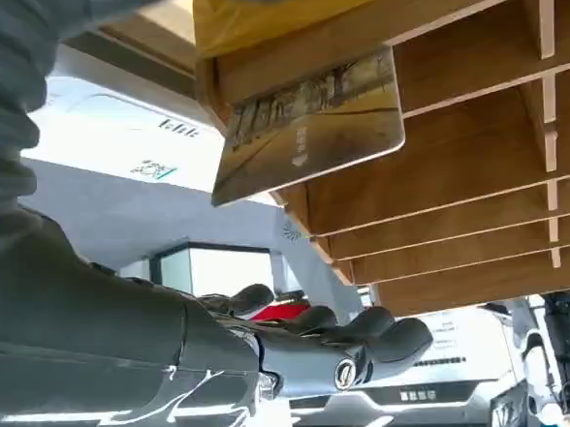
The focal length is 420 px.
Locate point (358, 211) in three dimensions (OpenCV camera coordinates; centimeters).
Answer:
(3.3, -0.1, 18.3)

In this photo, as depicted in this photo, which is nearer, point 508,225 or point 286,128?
point 286,128

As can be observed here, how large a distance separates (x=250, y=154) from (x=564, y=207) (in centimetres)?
13.4

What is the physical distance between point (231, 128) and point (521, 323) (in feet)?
6.50

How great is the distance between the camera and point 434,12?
10.9 centimetres

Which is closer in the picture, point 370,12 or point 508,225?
point 370,12

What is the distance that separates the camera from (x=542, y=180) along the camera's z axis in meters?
0.15

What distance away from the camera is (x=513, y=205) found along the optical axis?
0.17 metres

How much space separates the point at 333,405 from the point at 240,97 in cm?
900.0

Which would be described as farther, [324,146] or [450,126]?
[450,126]

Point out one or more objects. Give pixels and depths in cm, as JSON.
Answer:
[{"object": "gold-toned card", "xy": [311, 121], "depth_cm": 11.5}]

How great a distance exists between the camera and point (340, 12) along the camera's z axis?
0.403 feet

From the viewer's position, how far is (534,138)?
157mm

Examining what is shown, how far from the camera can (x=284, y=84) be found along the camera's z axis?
0.424 feet

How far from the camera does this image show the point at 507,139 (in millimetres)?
163

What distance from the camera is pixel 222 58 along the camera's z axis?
0.467 feet

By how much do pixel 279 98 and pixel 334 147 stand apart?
3.5cm

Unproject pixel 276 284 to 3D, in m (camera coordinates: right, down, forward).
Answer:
(-0.073, 0.735, 4.401)
